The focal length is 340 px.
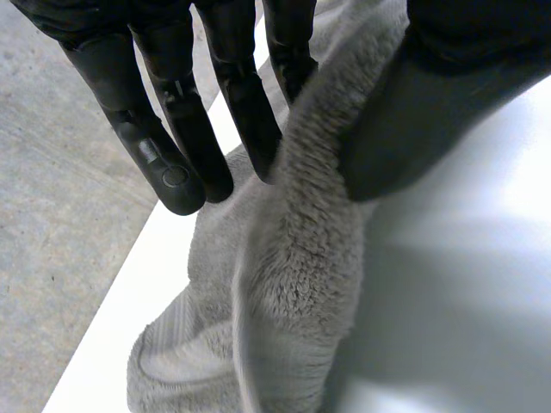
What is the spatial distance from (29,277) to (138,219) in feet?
0.700

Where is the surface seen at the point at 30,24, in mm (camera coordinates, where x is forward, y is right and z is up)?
(620, -454, 342)

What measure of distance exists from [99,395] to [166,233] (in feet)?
0.857

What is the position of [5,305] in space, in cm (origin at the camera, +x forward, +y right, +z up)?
(58.1, -46.9, -16.6)

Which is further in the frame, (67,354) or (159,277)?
(67,354)

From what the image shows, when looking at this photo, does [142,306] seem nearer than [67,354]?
Yes

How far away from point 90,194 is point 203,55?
16.78 inches

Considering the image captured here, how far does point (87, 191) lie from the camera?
66.2 cm

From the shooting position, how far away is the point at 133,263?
25.53 inches

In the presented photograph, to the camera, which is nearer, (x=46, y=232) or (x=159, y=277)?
(x=159, y=277)

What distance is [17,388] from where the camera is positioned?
58.6 cm

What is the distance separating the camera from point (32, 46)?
2.033 ft

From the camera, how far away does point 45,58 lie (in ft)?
2.068

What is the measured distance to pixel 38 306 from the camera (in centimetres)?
60.8

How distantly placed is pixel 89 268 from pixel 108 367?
23.6cm

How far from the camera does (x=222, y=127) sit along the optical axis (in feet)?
2.262

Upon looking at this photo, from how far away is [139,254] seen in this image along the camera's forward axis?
65.0cm

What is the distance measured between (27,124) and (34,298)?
0.318 meters

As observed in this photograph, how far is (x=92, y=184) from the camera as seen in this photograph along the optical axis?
0.669 m

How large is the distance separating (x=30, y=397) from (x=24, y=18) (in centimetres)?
68.5

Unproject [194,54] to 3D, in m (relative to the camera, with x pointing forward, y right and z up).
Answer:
(0.806, -0.197, 0.372)
